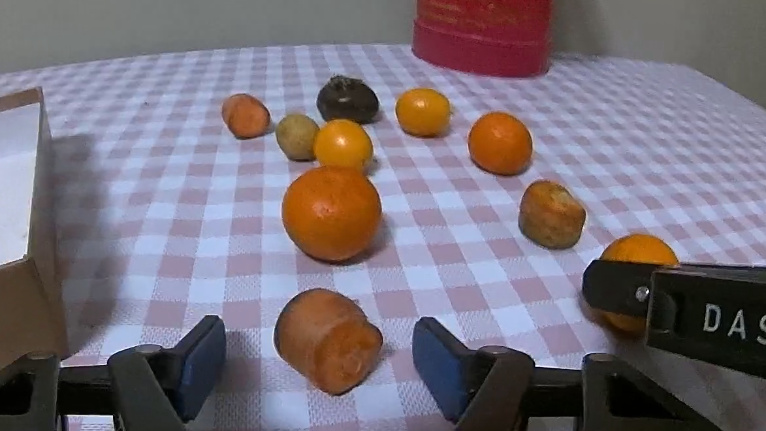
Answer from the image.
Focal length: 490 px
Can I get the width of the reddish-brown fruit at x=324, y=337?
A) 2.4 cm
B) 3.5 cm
B

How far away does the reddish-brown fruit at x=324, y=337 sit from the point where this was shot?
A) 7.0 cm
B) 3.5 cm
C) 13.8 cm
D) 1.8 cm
C

